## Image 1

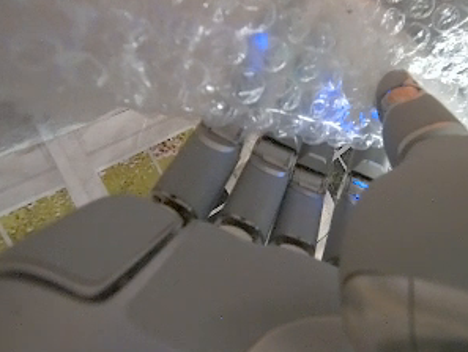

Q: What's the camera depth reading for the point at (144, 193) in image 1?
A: 21.3 inches
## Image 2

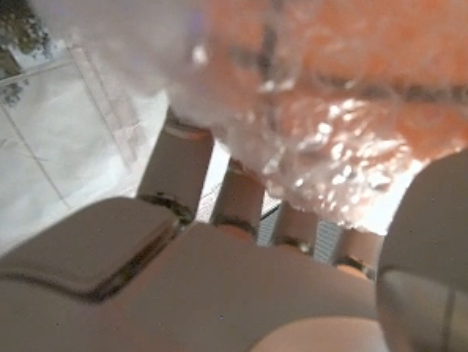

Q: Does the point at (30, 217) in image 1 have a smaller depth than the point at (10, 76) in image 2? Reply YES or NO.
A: NO
